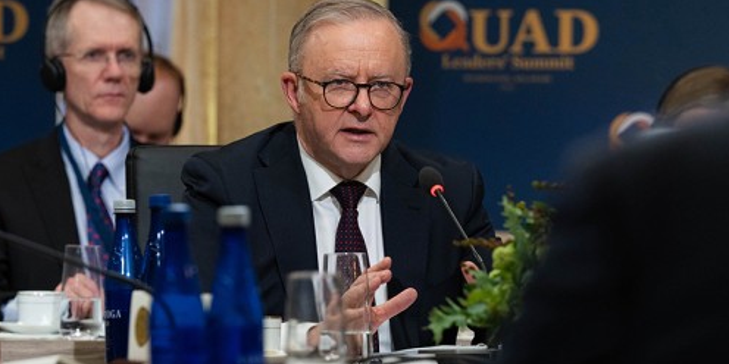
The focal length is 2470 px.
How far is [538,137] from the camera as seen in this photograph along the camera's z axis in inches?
373

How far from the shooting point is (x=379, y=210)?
21.1 feet

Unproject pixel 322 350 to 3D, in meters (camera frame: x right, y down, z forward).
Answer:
(-0.06, 0.24, 3.48)

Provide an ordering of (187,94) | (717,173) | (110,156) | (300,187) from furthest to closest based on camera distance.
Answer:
1. (187,94)
2. (110,156)
3. (300,187)
4. (717,173)

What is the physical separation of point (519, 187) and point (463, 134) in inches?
12.7

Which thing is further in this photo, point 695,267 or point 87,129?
point 87,129

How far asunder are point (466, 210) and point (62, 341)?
168cm

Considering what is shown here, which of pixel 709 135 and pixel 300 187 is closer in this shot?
pixel 709 135

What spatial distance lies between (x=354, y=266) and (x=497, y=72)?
4.83m

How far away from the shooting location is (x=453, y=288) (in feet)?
20.8

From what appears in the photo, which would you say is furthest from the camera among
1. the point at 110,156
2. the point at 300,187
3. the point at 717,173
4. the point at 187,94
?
the point at 187,94

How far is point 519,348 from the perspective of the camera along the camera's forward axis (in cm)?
206

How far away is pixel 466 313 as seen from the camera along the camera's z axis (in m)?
4.14

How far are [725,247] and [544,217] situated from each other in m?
2.37

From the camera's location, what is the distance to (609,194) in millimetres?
1945

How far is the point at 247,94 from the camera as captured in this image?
11740 mm

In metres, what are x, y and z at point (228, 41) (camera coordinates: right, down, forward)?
(-0.66, -0.68, 11.89)

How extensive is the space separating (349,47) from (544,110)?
10.5 feet

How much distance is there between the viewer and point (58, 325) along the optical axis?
224 inches

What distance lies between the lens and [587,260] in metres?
1.96

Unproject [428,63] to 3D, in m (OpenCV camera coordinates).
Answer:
(0.25, -0.47, 9.71)

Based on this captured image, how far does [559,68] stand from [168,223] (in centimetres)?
633

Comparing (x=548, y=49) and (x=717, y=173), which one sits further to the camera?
(x=548, y=49)
